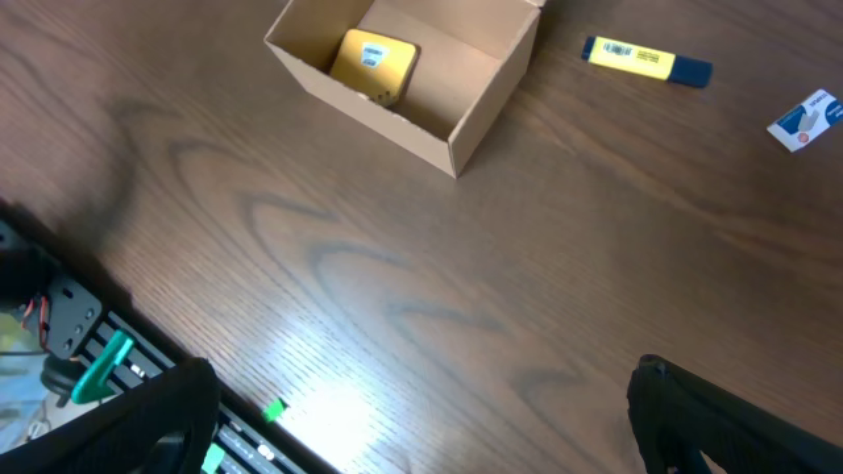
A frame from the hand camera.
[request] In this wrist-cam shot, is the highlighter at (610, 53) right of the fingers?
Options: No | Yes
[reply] Yes
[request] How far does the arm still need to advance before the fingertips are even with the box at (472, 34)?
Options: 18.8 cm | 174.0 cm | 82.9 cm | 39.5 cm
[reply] 39.5 cm
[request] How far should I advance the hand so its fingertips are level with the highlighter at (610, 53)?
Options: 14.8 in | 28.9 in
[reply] 14.8 in
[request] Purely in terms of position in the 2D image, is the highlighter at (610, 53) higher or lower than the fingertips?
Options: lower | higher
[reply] higher
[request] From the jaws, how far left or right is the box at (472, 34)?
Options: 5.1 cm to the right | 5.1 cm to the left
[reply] 5.1 cm to the right
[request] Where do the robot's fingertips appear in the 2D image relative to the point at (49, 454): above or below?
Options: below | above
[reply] above
